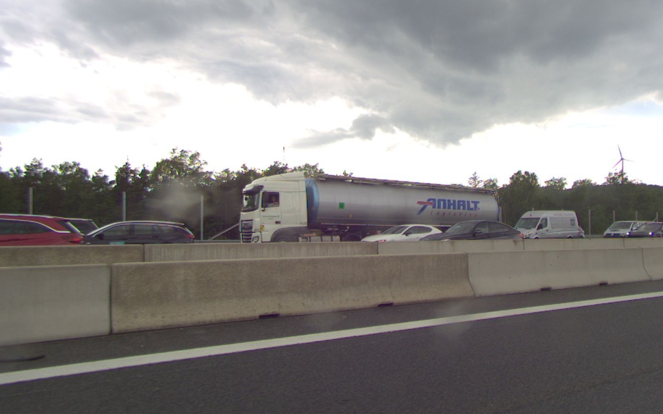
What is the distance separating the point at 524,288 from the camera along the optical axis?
363 inches

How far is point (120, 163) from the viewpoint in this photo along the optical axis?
234 feet

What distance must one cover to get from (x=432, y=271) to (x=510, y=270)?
206 cm

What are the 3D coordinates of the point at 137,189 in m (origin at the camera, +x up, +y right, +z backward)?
(2.46, -28.53, -69.94)

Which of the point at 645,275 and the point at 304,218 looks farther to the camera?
the point at 304,218

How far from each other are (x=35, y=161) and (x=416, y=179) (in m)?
76.2

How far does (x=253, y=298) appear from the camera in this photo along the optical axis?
260 inches

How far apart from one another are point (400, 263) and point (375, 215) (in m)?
17.0

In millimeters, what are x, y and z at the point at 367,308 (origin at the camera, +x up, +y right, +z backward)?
(-1527, 572, -7369)

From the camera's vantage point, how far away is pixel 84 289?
18.6 feet

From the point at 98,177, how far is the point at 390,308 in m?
72.1

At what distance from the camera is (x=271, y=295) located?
268 inches

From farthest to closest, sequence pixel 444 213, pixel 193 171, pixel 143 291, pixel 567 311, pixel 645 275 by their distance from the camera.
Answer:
pixel 193 171 > pixel 444 213 > pixel 645 275 > pixel 567 311 > pixel 143 291

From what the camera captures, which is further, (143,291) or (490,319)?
(490,319)

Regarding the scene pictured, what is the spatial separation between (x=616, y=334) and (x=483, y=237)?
30.4 feet

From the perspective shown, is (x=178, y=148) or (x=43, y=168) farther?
(x=43, y=168)

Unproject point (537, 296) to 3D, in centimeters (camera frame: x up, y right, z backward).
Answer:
(-158, 377, -850)

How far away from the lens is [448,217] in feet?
89.8

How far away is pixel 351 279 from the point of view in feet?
24.6

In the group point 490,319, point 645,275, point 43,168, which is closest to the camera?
point 490,319

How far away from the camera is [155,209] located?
65.6 meters

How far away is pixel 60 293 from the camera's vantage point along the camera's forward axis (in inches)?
219

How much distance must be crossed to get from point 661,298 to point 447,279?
411 cm
